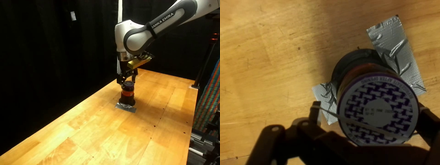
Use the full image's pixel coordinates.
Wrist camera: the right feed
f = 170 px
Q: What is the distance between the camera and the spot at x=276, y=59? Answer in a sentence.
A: Relative to the camera, the spot at x=276, y=59 sits at a depth of 27.3 cm.
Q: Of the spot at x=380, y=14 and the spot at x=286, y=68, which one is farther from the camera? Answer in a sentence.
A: In this photo, of the spot at x=286, y=68 and the spot at x=380, y=14, the more distant one is the spot at x=286, y=68.
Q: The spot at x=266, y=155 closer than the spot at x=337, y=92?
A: Yep
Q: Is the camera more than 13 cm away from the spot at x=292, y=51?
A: Yep
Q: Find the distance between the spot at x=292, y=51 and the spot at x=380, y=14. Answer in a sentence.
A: The real-world distance between the spot at x=292, y=51 and the spot at x=380, y=14 is approximately 14.2 cm.
